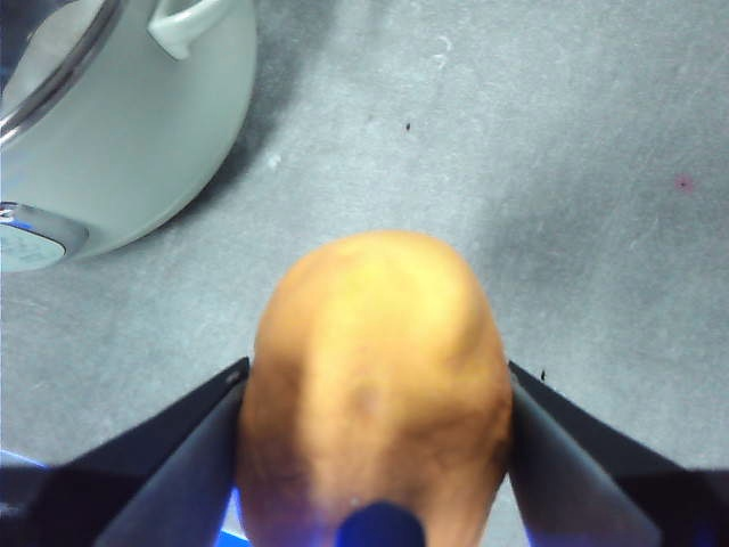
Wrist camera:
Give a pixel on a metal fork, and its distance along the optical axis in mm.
can't see any metal fork
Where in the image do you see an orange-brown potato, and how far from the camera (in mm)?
(376, 331), 91 millimeters
